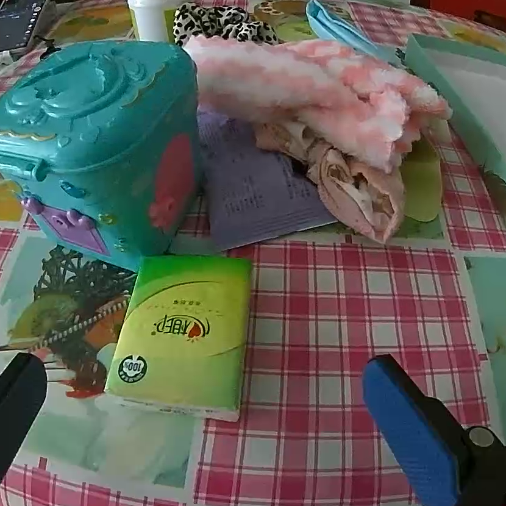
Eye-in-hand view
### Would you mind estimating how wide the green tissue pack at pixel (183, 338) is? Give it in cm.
Looks like 4.8 cm.

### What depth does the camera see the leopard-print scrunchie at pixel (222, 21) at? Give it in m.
Approximately 0.263 m.

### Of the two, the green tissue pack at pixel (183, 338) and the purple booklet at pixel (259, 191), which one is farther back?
The more distant is the purple booklet.

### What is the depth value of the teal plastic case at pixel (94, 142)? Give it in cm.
Somewhere near 11.3 cm.

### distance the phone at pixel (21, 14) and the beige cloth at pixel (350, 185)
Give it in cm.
The distance is about 46.4 cm.

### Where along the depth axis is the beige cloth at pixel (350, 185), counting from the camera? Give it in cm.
It's 16.1 cm away.

